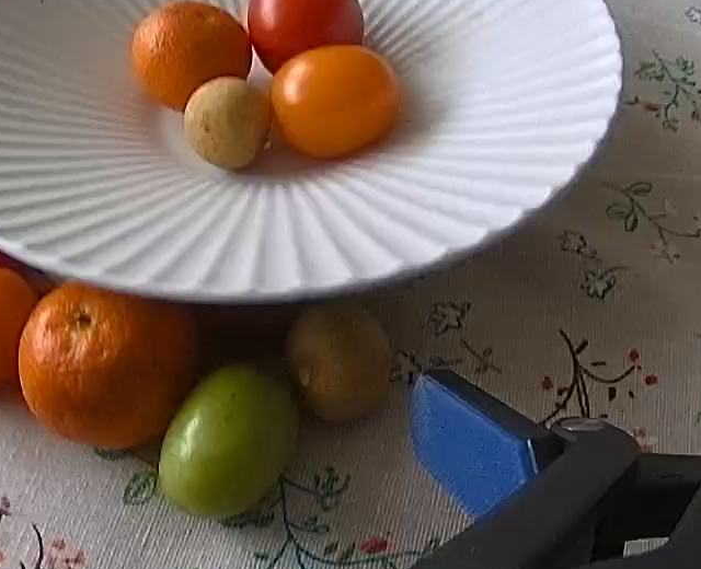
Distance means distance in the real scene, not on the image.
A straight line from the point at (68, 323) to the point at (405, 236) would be 8 cm long.
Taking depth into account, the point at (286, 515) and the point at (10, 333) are 8 cm apart.
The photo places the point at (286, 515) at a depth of 18 cm.
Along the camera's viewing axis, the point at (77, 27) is 25 cm out.
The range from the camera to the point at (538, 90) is 22 cm.
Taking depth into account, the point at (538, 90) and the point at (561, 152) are 4 cm apart.
